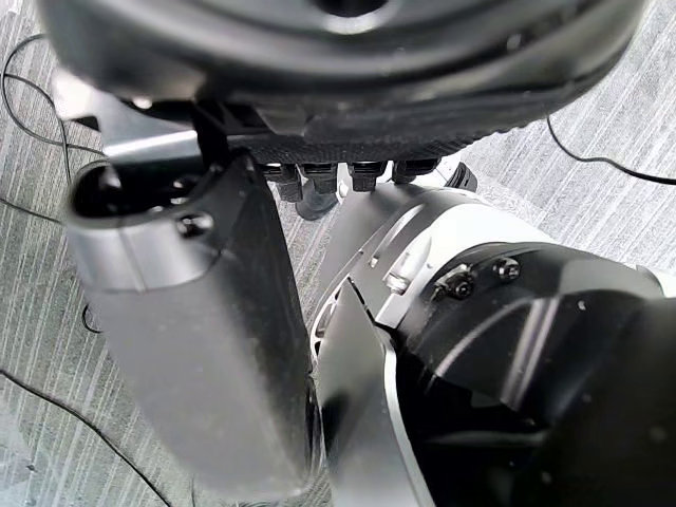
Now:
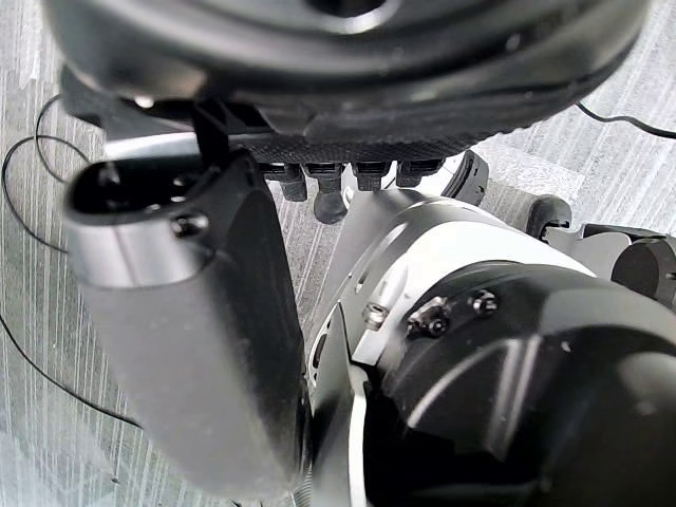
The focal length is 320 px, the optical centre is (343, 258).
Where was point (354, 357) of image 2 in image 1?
[377, 319]
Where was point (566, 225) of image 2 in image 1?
hidden
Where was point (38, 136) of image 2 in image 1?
[10, 80]
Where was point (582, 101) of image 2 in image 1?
[553, 146]
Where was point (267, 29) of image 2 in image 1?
on the gripper
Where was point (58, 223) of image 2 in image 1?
[13, 175]
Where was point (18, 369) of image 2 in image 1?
out of view
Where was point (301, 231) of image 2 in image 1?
hidden
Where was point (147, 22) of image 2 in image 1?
on the gripper
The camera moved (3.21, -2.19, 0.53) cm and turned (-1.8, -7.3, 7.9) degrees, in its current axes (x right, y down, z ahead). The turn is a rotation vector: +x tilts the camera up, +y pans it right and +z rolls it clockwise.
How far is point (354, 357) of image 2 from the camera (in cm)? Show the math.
Same point in image 1: (377, 319)
Lens distortion: small
With the camera's turn undone = (377, 319) rotated by (1.8, 7.3, -7.9) degrees = (426, 302)
Shift in x = 426 - 354 = 72 px
Pixels from centre = 426 - 343 = 83 px
Depth = (focal length × move right - pixels from centre × move ahead) / shift = (320 × 3.21 - 83 × 0.53) / 72 = (1027.2 - 43.99) / 72 = 983.21 / 72 = 13.7 cm
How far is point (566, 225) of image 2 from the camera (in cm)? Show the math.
Same point in image 1: hidden, so can't triangulate
Estimated depth ≈ 57.8 cm
